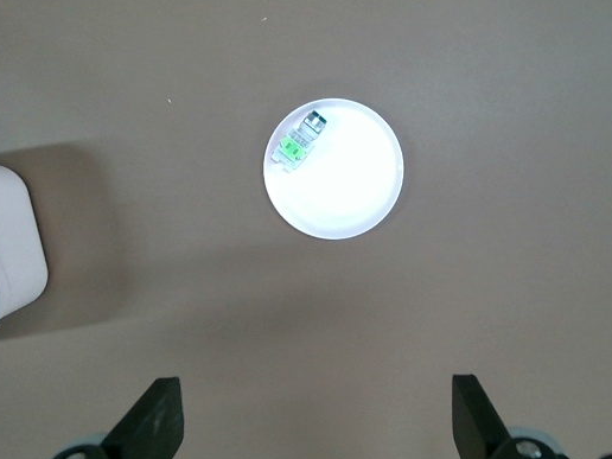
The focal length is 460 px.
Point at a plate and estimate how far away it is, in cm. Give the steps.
Location: (343, 189)
Endpoints: (263, 169), (402, 169)
Apparent size = 402 - 263 = 139 px
True size ≈ 18.4 cm
Depth = focal length * true size / apparent size = 460 * 18.4 / 139 = 60.9 cm
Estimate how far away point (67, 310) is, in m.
0.65
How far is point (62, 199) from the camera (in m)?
0.63
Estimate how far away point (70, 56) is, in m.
0.61
